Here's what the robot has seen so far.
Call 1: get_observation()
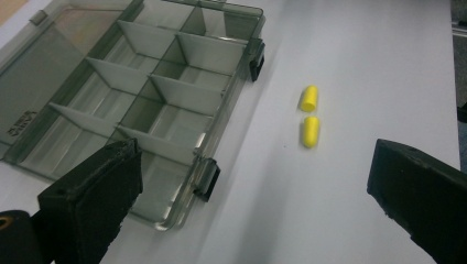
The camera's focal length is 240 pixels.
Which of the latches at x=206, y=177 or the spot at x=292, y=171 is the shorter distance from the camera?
The latches at x=206, y=177
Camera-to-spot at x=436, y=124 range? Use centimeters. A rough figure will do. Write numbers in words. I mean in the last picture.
Twenty centimetres
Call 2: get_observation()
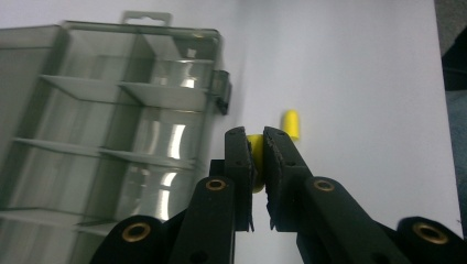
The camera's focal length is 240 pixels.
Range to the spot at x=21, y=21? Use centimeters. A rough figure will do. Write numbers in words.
Twenty-five centimetres
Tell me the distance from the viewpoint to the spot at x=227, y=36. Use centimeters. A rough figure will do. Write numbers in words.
Twenty-two centimetres
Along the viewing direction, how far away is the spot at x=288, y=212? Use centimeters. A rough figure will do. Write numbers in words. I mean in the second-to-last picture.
Eighteen centimetres
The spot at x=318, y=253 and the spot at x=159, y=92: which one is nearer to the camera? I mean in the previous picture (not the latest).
The spot at x=318, y=253
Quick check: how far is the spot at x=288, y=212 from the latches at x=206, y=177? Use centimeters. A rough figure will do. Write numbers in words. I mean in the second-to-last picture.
Seven centimetres
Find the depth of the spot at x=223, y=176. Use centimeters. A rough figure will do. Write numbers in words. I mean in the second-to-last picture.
Nineteen centimetres
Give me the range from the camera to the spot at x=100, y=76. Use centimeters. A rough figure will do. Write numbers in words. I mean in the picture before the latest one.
Twenty-two centimetres
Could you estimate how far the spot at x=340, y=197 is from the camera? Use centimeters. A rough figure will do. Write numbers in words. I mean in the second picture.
Six centimetres
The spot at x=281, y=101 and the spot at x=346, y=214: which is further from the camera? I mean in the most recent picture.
The spot at x=281, y=101
